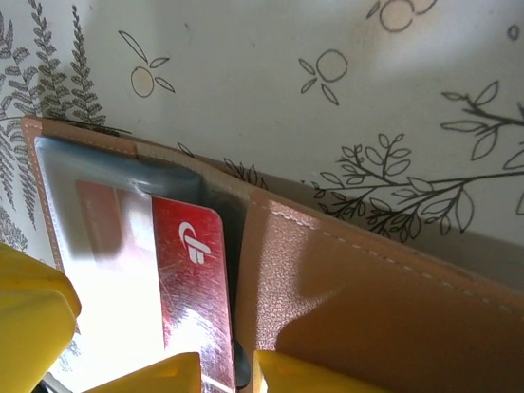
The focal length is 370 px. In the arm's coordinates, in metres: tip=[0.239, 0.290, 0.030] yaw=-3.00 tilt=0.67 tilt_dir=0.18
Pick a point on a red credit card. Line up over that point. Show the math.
Red credit card: pixel (120, 220)
Going straight down, the gripper lands at: (238, 357)
Error right in the image ≈ -0.039 m
Error up in the image ≈ 0.030 m
Image right, in the arm's axes = (cos(yaw), sin(yaw)) = (cos(-3.00), sin(-3.00)) = (-0.990, -0.141)
Image up, in the arm's axes = (-sin(yaw), cos(yaw)) = (0.141, -0.990)
Move = error right × image right + error up × image up = -0.039 × (-0.990, -0.141) + 0.030 × (0.141, -0.990) = (0.043, -0.024) m
New position = tip + move = (0.239, 0.290) + (0.043, -0.024) = (0.282, 0.266) m
Length of the move = √(0.043² + (-0.024)²) = 0.049 m
Lined up before the move (within 0.02 m)? 0.049 ≥ 0.02, so no
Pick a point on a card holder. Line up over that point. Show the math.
Card holder: pixel (335, 296)
Going straight down, the gripper lands at: (238, 357)
Error right in the image ≈ 0.021 m
Error up in the image ≈ 0.026 m
Image right, in the arm's axes = (cos(yaw), sin(yaw)) = (cos(-3.00), sin(-3.00)) = (-0.990, -0.141)
Image up, in the arm's axes = (-sin(yaw), cos(yaw)) = (0.141, -0.990)
Move = error right × image right + error up × image up = 0.021 × (-0.990, -0.141) + 0.026 × (0.141, -0.990) = (-0.017, -0.029) m
New position = tip + move = (0.239, 0.290) + (-0.017, -0.029) = (0.222, 0.261) m
Length of the move = √((-0.017)² + (-0.029)²) = 0.034 m
Lined up before the move (within 0.02 m)? 0.034 ≥ 0.02, so no
